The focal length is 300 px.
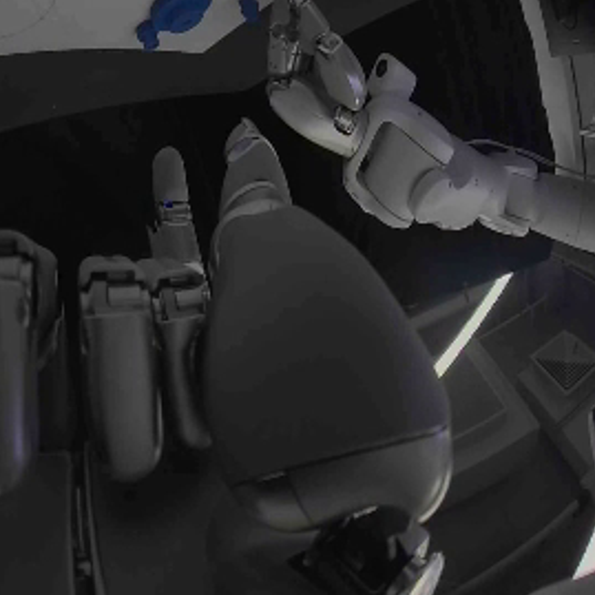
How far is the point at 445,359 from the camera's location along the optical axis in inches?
61.29

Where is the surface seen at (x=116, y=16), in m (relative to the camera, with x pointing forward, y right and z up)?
(0.166, -0.145, 0.185)

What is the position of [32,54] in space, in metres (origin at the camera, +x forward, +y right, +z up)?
(0.135, -0.206, 0.149)

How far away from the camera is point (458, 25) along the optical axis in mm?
1091

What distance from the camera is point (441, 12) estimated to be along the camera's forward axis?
108.3cm

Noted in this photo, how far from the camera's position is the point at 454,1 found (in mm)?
1056

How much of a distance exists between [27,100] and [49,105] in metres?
0.04

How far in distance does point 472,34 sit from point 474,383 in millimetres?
2022

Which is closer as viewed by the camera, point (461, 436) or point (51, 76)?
point (51, 76)

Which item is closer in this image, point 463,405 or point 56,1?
point 56,1

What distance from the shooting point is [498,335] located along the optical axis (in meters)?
2.26

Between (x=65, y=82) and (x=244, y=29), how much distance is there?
25.8 cm

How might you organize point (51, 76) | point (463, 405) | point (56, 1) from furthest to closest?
1. point (463, 405)
2. point (51, 76)
3. point (56, 1)

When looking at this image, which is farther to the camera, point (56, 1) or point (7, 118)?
point (7, 118)

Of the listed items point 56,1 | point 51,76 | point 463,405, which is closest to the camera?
point 56,1

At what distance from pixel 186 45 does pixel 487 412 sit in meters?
2.82

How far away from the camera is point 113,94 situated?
311 mm

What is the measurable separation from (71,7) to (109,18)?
1.84 inches

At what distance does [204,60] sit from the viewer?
38.8cm

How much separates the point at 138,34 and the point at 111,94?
0.15m

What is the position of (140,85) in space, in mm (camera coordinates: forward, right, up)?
(342, -224, 246)

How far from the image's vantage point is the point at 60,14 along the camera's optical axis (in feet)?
0.40

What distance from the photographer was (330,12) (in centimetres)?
43.5
